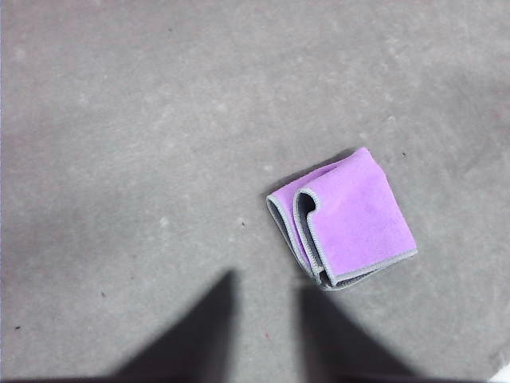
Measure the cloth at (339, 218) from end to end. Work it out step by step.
Real size: about 12.4 cm
Endpoints: (316, 169), (366, 275)
Size in pixels = sqrt((366 - 316)^2 + (275 - 169)^2) = 117 px
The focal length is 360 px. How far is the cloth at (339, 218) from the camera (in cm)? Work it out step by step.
Distance = focal length * real size / size in pixels = 360 * 12.4 / 117 = 38.2 cm
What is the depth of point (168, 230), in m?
0.366
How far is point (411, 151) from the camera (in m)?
0.446
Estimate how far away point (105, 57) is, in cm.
40.4
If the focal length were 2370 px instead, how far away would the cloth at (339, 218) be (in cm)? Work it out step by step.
Distance = focal length * real size / size in pixels = 2370 * 12.4 / 117 = 251.2 cm
